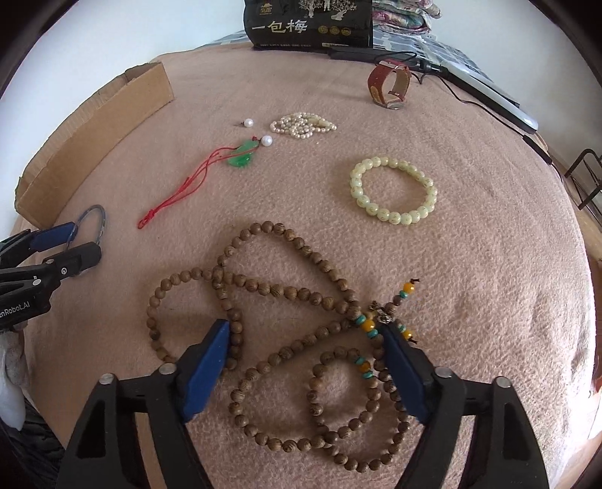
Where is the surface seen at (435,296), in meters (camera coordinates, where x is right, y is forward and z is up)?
(0.074, 0.114, -0.020)

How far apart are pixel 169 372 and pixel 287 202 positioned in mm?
111

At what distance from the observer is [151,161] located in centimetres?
16.5

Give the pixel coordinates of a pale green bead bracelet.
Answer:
[393, 196]

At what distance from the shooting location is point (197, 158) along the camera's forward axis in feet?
0.524

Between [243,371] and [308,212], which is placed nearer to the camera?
[243,371]

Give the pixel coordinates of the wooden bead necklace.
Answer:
(286, 352)

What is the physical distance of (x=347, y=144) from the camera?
0.529 feet

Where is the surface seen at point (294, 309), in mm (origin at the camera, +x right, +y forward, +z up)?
(-4, 113, -23)

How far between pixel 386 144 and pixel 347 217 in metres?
0.086

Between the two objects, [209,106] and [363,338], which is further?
[209,106]

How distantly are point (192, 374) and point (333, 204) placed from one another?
117 mm

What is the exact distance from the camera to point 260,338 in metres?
0.107

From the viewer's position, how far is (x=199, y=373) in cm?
7.1

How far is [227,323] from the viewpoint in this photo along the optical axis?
0.334 feet

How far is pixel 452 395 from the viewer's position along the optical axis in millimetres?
54

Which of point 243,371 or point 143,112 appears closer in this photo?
point 243,371

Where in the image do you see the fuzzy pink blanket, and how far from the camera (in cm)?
(470,282), 11.6 cm

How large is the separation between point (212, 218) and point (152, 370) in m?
0.098

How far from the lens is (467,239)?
0.415 ft

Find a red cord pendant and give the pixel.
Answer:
[240, 159]
